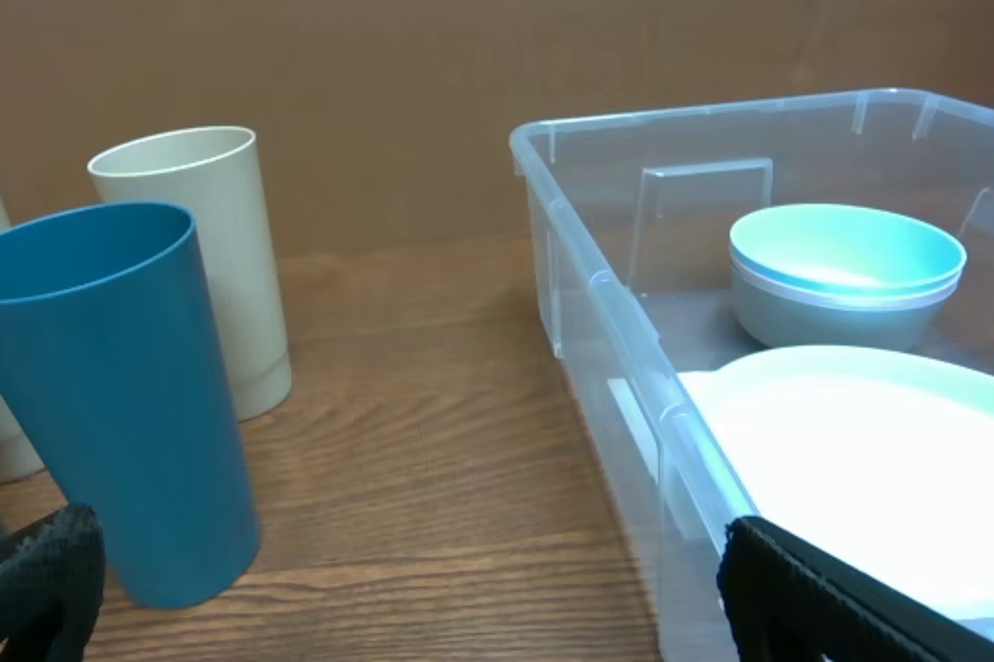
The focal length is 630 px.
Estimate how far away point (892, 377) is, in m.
0.324
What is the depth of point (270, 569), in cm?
29.7
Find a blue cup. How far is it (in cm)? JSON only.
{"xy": [72, 294], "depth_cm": 19.9}
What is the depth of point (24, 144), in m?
0.550
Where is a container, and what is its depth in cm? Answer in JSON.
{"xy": [645, 179], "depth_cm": 43.5}
